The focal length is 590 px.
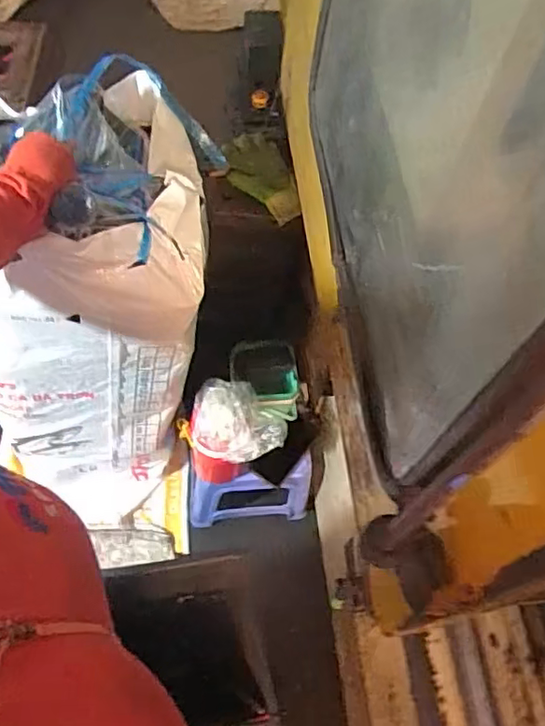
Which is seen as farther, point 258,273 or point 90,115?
point 258,273

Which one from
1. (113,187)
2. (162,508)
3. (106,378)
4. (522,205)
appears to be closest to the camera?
(522,205)

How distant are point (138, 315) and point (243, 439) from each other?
0.333 meters

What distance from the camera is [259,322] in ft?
4.331

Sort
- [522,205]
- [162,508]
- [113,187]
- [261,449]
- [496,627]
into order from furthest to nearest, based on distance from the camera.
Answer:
[162,508], [261,449], [113,187], [522,205], [496,627]

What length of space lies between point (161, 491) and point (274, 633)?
0.426m

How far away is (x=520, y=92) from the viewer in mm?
572

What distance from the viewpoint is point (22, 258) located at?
0.652 m

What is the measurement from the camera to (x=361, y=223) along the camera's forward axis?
2.019 feet

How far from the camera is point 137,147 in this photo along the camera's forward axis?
0.782 m

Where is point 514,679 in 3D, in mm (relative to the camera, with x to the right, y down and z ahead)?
(236, 309, 564)

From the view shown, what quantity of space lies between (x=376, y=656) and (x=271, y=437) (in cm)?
45.4

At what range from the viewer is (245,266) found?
1.271 m

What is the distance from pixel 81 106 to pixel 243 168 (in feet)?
1.747

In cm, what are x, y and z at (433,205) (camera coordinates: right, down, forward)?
(17.5, -17.1, 68.6)

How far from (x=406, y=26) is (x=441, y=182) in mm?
158

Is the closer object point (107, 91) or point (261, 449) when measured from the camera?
point (107, 91)

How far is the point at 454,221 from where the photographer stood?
68.9 centimetres

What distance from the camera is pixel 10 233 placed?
0.588 metres

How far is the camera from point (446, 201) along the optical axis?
67.7 centimetres

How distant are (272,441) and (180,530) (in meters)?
0.518

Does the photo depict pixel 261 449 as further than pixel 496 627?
Yes

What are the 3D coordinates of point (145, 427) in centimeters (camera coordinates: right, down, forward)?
(-24.3, 12.4, 110.4)
